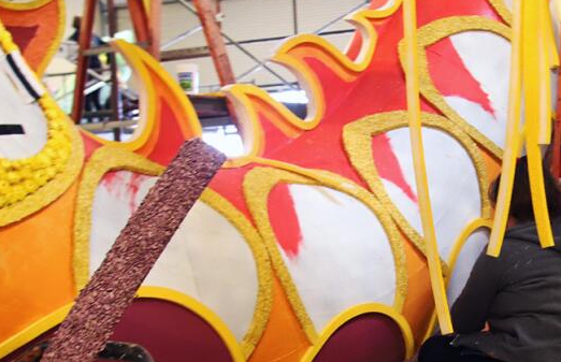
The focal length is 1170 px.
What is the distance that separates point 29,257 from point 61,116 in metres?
0.39

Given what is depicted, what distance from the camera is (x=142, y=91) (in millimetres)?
3359

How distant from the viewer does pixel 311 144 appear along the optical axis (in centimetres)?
393

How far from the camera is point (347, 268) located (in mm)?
3642

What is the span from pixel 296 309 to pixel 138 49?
2.91 feet

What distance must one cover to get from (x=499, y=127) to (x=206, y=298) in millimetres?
1637

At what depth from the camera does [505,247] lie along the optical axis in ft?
12.4

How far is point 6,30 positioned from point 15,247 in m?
0.62

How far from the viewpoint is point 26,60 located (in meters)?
3.23

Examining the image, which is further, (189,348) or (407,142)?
(407,142)

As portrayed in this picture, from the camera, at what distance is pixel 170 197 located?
2.06m

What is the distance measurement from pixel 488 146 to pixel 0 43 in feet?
6.84

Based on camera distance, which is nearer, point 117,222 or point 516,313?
point 117,222

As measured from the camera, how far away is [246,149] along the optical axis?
3.81 meters

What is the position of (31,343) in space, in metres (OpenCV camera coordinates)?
(-0.59, 0.38, 2.78)

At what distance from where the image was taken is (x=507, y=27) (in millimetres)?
4493

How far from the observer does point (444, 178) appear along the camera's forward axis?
4117 millimetres

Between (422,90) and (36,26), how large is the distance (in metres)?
1.54

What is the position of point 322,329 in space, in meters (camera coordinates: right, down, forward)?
(0.13, 0.45, 3.53)

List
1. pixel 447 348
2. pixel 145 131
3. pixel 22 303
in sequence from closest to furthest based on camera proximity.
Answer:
pixel 22 303
pixel 145 131
pixel 447 348

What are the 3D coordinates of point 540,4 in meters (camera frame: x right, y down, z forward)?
(0.50, -0.34, 2.22)

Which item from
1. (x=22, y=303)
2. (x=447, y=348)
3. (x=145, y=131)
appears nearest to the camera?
(x=22, y=303)

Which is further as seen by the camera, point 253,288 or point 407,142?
point 407,142
